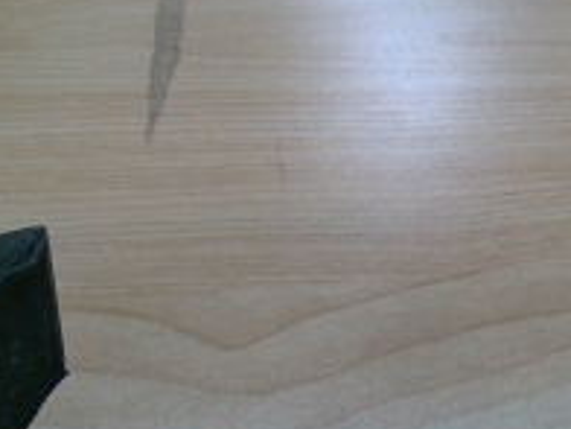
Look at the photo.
- Point <313, 135> vs point <420, 398>: is the first one nearer the camera? (Y/N)
- N
- What's the distance from my viewpoint to point <184, 97>?
- Point <184, 97> sits about 7.4 inches away.
- From where the camera is, is point <438, 278> the more distant one compared to point <56, 135>? (Y/N)
- N
- i need the depth for point <409, 415>
- About 4.8 inches from the camera.
